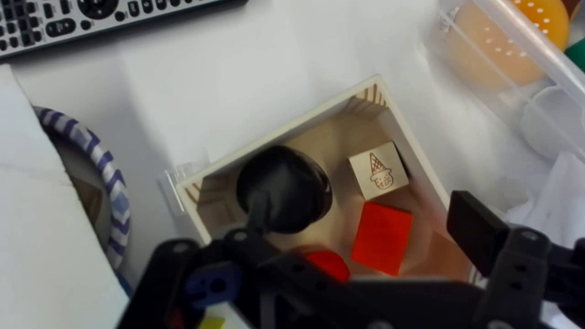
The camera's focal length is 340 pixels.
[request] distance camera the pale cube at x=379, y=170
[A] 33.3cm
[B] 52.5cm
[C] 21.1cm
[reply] [C] 21.1cm
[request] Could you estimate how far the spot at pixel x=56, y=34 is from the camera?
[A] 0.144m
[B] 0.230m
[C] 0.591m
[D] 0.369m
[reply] [B] 0.230m
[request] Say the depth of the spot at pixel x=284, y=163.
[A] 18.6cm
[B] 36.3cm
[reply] [A] 18.6cm
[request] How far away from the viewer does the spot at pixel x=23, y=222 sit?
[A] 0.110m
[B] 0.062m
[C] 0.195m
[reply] [C] 0.195m
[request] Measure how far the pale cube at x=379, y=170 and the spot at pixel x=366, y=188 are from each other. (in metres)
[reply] 0.014m
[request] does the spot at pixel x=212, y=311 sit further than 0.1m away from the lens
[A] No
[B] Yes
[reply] [B] Yes
